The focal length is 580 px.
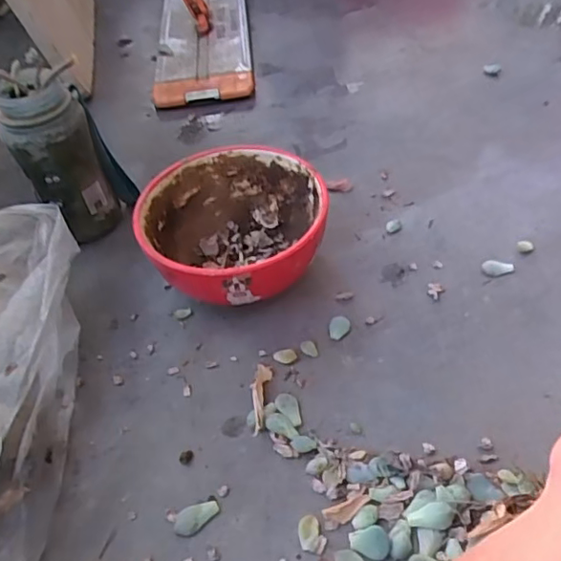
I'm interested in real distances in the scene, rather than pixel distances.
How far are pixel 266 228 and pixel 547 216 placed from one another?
241mm

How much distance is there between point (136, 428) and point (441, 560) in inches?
8.14

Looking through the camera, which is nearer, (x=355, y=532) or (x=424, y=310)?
(x=355, y=532)

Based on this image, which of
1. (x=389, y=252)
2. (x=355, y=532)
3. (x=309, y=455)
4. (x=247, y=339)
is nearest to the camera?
(x=355, y=532)

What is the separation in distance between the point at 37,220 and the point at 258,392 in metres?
0.209

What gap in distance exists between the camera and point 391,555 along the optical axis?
32.0 cm

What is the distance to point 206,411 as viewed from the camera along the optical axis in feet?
1.297

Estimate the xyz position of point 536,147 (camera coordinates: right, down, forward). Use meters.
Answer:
(0.252, -0.131, 0.566)

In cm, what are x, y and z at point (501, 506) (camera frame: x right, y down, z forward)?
(12.5, 12.7, 32.5)

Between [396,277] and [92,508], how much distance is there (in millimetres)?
275

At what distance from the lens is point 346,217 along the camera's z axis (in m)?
0.515

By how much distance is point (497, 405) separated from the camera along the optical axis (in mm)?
381

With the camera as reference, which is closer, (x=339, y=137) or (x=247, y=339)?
(x=247, y=339)

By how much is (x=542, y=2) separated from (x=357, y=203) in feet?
1.564

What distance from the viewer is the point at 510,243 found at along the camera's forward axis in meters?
0.473

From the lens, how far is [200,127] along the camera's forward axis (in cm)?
61.7

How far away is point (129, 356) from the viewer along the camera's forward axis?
430 millimetres

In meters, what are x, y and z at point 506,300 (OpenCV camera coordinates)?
(0.172, 0.015, 0.440)

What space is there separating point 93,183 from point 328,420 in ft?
0.903

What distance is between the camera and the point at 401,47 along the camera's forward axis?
2.335 ft

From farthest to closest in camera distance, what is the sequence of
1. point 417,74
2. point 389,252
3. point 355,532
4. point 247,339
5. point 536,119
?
point 417,74
point 536,119
point 389,252
point 247,339
point 355,532

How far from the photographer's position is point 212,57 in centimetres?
68.6

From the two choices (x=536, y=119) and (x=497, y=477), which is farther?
(x=536, y=119)
